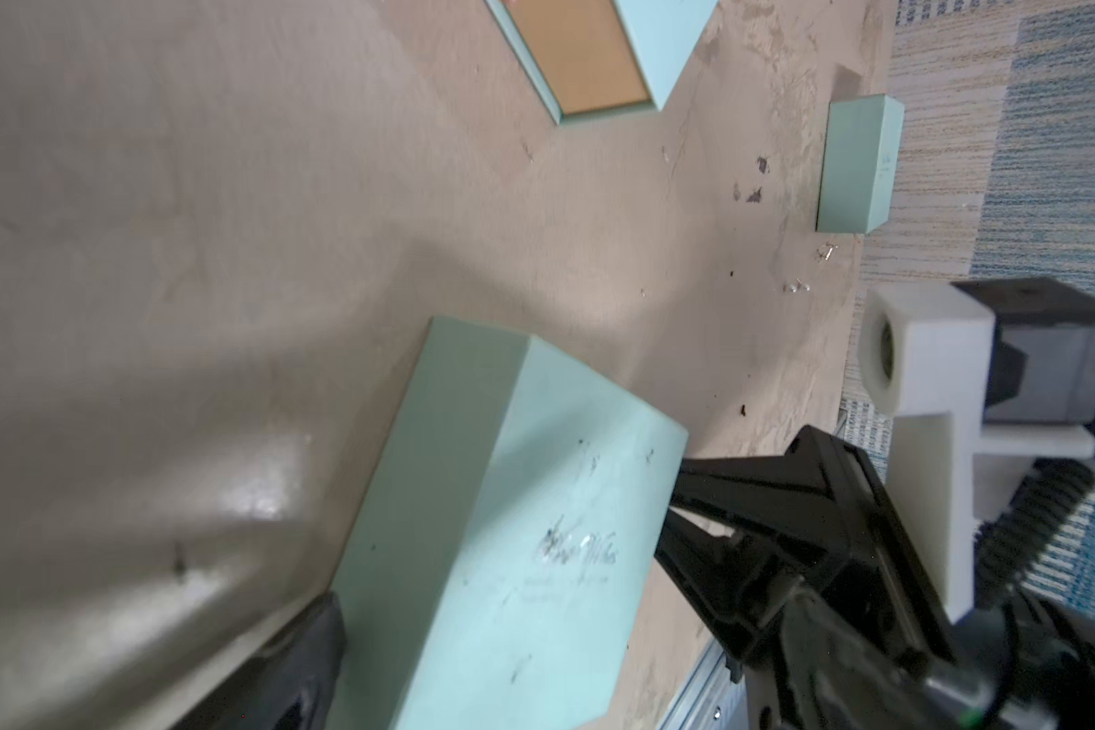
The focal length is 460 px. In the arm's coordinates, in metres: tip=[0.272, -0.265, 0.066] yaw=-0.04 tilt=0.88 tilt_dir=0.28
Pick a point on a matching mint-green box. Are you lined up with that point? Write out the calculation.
Matching mint-green box: at (856, 166)
Where the gripper would land if lowered straight down: (532, 585)
Offset right in the image: about 0.332 m
Offset up in the image: about 0.117 m
Image right, in the arm's axes = (cos(yaw), sin(yaw)) = (cos(-0.04), sin(-0.04)) = (0.999, -0.040)
Image up, in the arm's axes = (-sin(yaw), cos(yaw)) = (0.040, 0.999)
Move = offset right * image right + offset up * image up = 0.332 * (0.999, -0.040) + 0.117 * (0.040, 0.999) = (0.336, 0.104) m
Goal = tip + move = (0.272, -0.265) + (0.336, 0.104) = (0.608, -0.161) m
Distance to move = sqrt(0.336^2 + 0.104^2) = 0.352 m
Lined up (within 0.02 m)? 0.352 >= 0.02, so no
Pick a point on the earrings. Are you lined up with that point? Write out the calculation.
Earrings: at (796, 285)
Where the gripper would land if lowered straight down: (532, 585)
Offset right in the image: about 0.299 m
Offset up in the image: about 0.040 m
Image right, in the arm's axes = (cos(yaw), sin(yaw)) = (cos(-0.04), sin(-0.04)) = (0.999, -0.040)
Image up, in the arm's axes = (-sin(yaw), cos(yaw)) = (0.040, 0.999)
Move = offset right * image right + offset up * image up = 0.299 * (0.999, -0.040) + 0.040 * (0.040, 0.999) = (0.300, 0.028) m
Goal = tip + move = (0.272, -0.265) + (0.300, 0.028) = (0.572, -0.237) m
Distance to move = sqrt(0.300^2 + 0.028^2) = 0.301 m
Lined up (within 0.02 m)? 0.301 >= 0.02, so no
